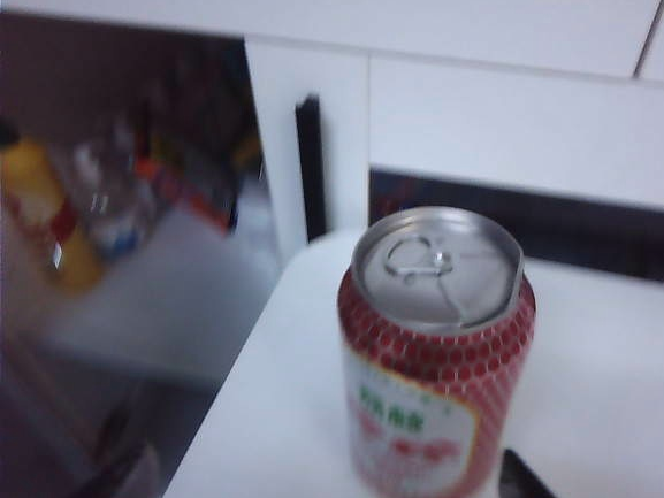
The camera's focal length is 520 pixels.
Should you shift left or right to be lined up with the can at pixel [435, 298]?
Right
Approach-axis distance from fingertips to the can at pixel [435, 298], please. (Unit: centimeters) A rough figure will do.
7 centimetres
